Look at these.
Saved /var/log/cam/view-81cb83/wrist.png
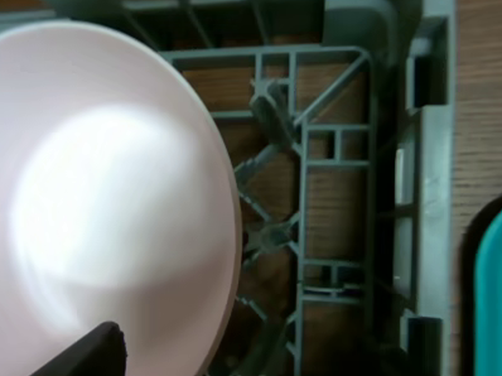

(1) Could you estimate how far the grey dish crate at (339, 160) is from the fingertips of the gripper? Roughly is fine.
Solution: About 141 millimetres straight-line.
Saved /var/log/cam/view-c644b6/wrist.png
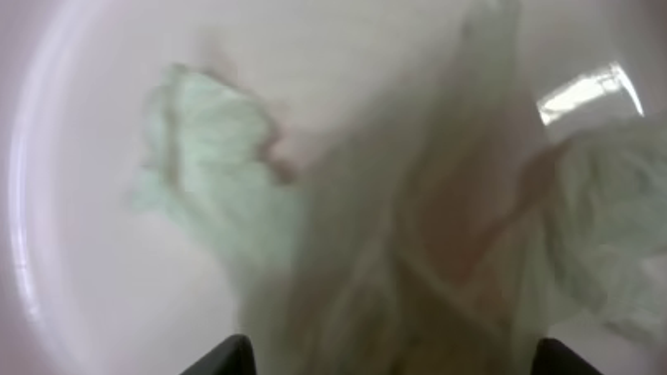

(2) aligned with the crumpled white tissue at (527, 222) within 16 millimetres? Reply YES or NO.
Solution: NO
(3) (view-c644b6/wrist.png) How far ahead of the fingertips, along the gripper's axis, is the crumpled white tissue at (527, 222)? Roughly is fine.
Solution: About 25 millimetres.
